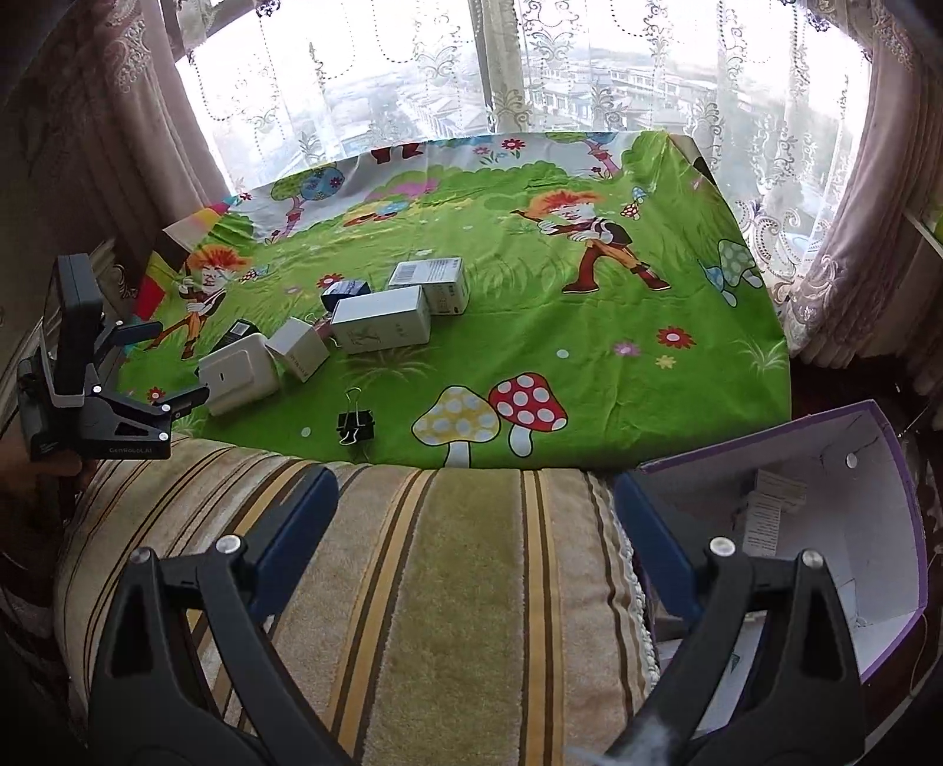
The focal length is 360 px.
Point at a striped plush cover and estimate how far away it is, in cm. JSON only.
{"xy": [463, 615], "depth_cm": 11.9}
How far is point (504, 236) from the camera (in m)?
0.434
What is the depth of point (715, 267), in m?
0.318
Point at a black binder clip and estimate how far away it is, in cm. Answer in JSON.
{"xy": [355, 423], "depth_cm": 25.9}
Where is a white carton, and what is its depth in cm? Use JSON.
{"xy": [391, 317], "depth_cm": 30.4}
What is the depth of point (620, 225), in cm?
42.9
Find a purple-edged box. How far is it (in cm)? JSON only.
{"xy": [345, 288], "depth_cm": 36.8}
